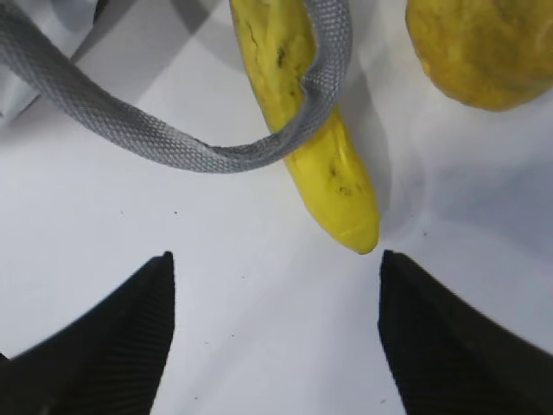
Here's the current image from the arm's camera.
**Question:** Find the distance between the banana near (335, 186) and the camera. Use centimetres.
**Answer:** The depth is 19 cm.

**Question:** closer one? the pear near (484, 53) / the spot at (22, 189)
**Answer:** Going with the pear near (484, 53).

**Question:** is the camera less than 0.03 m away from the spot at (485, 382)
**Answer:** no

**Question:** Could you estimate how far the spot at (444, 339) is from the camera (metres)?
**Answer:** Close to 0.08 m.

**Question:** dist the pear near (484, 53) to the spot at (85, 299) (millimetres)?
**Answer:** Estimated: 246 mm.

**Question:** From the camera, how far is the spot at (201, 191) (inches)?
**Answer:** 9 in from the camera.

